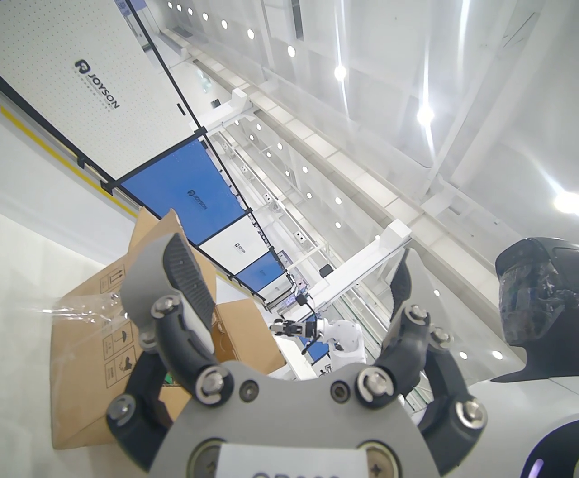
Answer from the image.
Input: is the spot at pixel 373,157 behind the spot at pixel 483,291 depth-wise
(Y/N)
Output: Y.
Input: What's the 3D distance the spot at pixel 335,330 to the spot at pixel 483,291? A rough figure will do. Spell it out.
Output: Six hundred fifteen centimetres.
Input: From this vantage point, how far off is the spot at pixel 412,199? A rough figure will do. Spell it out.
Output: Five hundred ninety-six centimetres.
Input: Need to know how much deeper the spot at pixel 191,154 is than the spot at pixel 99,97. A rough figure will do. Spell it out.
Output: Seventy-one centimetres.
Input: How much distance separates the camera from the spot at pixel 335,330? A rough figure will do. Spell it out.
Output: Sixty-nine centimetres.
